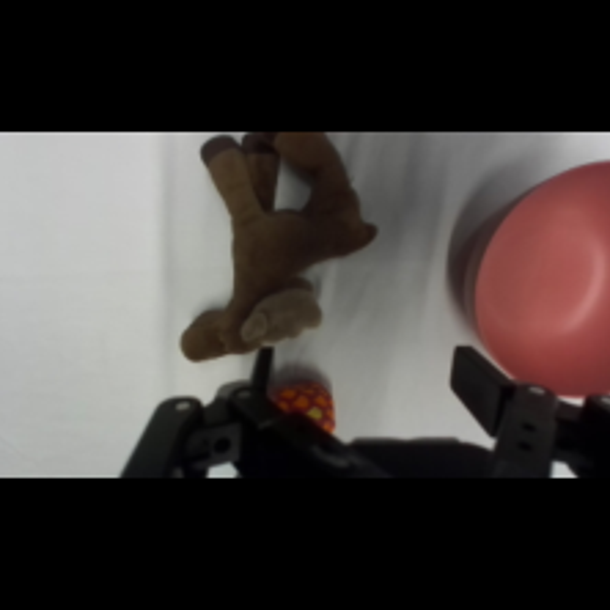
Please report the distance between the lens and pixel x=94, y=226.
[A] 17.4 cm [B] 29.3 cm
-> [B] 29.3 cm
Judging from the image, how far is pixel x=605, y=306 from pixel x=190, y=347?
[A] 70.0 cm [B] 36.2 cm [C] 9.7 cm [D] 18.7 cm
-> [B] 36.2 cm
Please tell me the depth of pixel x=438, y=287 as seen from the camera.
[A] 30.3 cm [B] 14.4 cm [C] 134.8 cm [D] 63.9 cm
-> [A] 30.3 cm
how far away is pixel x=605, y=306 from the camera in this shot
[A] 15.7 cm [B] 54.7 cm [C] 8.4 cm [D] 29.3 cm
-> [D] 29.3 cm
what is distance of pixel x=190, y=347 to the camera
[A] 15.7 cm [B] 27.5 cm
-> [B] 27.5 cm
